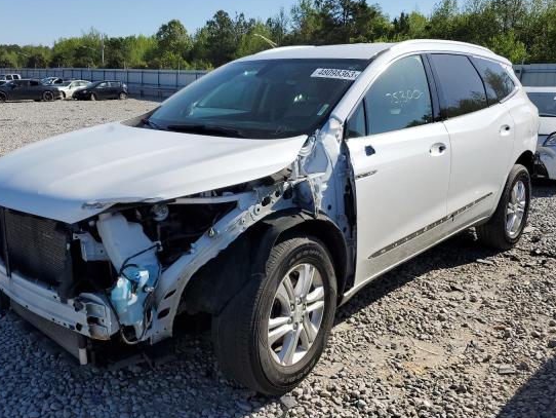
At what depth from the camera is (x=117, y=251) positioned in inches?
98.5

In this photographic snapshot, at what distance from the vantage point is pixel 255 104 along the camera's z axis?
3.76 metres

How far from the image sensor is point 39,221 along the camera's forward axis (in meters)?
2.68

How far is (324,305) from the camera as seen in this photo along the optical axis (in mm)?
3171

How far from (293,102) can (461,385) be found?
2003mm

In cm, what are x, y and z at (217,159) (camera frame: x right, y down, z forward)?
(-31, -25, 279)

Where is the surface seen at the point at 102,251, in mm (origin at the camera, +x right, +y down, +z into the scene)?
(-823, 197, 2558)

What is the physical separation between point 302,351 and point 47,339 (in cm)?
136

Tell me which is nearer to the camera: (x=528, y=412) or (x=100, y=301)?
(x=100, y=301)

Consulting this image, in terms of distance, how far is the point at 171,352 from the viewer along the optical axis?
2.73m

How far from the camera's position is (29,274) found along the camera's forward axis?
2812 mm

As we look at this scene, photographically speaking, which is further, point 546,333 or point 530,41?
point 530,41

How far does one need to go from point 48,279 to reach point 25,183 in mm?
507

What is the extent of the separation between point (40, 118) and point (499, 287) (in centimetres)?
1978

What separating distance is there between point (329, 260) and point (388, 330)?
1.05 meters

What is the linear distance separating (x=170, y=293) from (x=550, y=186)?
26.3 feet

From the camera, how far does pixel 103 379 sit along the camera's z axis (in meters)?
3.15

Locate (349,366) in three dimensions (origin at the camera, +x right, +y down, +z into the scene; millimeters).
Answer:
(437, 963, 3400)

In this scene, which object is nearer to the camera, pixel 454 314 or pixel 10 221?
pixel 10 221

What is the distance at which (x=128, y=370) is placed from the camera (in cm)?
325

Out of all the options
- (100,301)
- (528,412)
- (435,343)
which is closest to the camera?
(100,301)

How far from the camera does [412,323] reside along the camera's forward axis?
157 inches

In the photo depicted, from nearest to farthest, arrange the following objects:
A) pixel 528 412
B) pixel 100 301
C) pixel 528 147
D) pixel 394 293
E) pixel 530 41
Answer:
pixel 100 301 → pixel 528 412 → pixel 394 293 → pixel 528 147 → pixel 530 41
